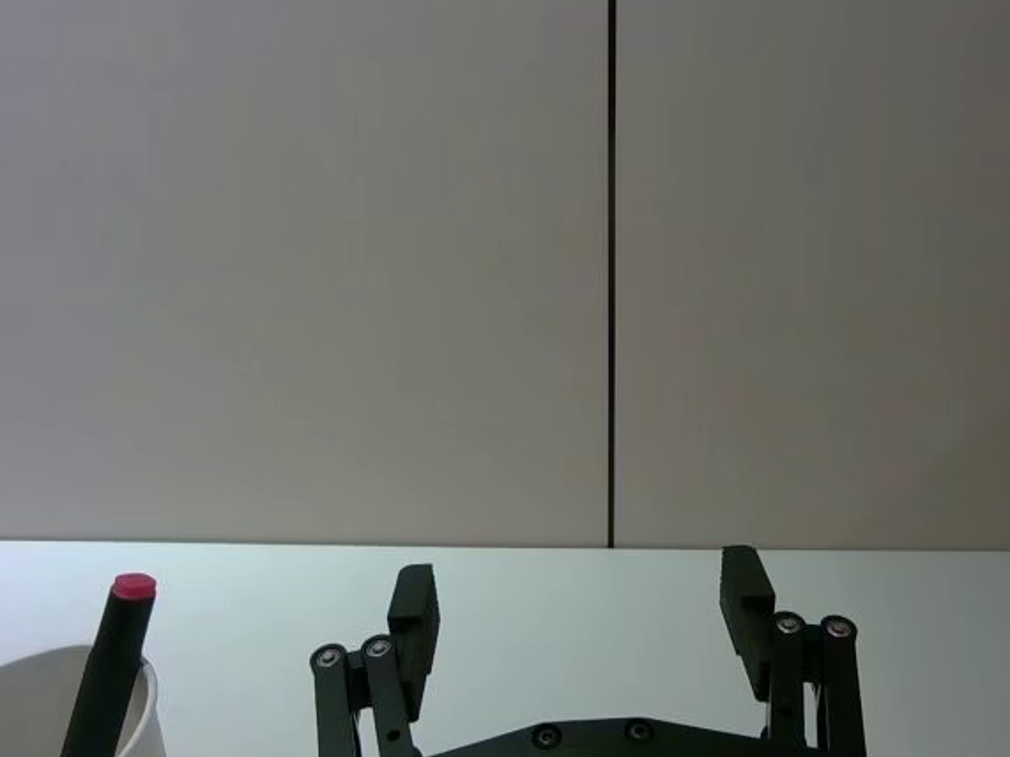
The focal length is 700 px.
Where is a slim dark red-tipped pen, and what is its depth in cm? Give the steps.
Position in the image: (115, 653)
Edge pixels: (83, 680), (130, 694)
Apparent size = √((130 − 83)² + (694 − 680)²) = 49 px
Real size ≈ 1.7 cm
Distance from the camera = focal length × real size / apparent size = 700 × 1.7 / 49 = 24.3 cm
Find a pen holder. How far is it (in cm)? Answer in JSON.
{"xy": [41, 681], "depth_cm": 27.3}
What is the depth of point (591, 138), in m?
0.37
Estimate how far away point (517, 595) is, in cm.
45.5
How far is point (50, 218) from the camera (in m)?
0.41
